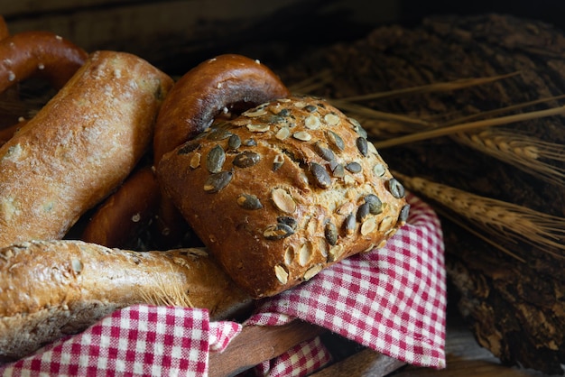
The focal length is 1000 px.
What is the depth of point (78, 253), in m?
0.40
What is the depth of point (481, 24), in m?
0.58
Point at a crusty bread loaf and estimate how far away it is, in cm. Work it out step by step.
Location: (283, 192)
Edges: (162, 187), (402, 196)
Span in the image = sqrt((402 - 162)**2 + (196 - 187)**2) = 240 px
True span ~ 10.2 cm
Distance = focal length * true span / span in the image = 1000 * 10.2 / 240 = 42.5 cm
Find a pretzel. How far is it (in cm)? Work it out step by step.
Location: (202, 110)
Edges: (157, 231), (242, 56)
Span in the image = sqrt((242 - 157)**2 + (231 - 56)**2) = 195 px
True span ~ 8.9 cm
Distance = focal length * true span / span in the image = 1000 * 8.9 / 195 = 45.6 cm
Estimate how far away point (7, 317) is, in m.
0.37
